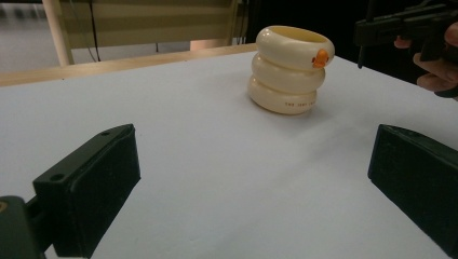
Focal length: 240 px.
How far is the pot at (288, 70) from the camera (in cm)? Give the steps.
Real span ≈ 9.9 cm
Edge pixels: (252, 61), (324, 79)
Apparent span = √((324 - 252)² + (79 - 61)²) = 74 px
Distance = focal length × real span / apparent span = 240 × 9.9 / 74 = 32.1 cm
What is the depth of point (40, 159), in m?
0.204
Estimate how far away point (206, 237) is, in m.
0.170
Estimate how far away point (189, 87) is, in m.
0.357
